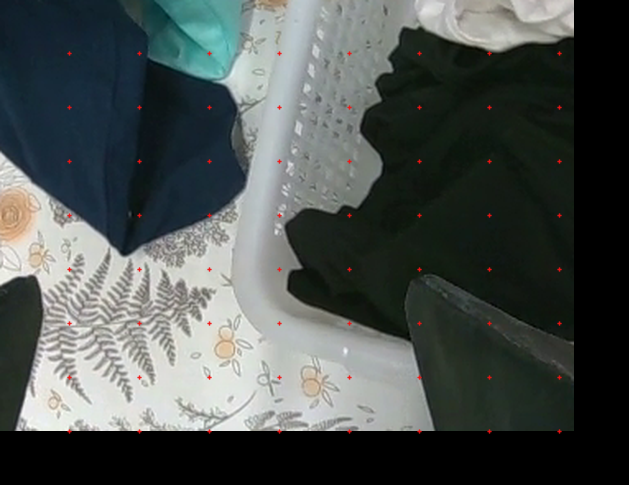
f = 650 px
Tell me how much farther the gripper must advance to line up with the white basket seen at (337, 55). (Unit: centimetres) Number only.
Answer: 20.6
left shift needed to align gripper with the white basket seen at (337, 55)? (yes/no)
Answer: No
